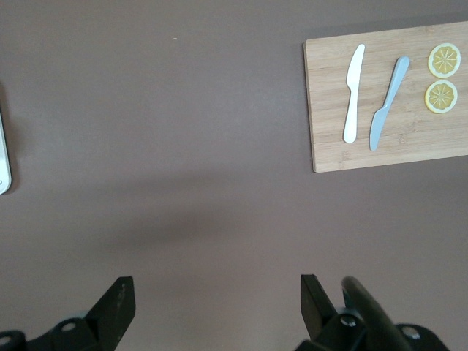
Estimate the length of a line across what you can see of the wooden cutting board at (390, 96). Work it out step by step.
Physical size ≈ 23.8 cm
Opposite edges: (383, 31), (398, 162)
Size in the image = √((398 - 383)² + (162 - 31)²) = 132 px
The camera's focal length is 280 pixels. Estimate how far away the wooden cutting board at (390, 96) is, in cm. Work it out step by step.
Distance = focal length × physical size / size in the image = 280 × 23.8 / 132 = 50.5 cm
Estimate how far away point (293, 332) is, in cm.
58.8
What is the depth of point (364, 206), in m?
0.554
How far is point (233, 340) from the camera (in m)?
0.587
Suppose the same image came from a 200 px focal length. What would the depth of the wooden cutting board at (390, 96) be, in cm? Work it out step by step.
Distance = focal length × physical size / size in the image = 200 × 23.8 / 132 = 36.1 cm
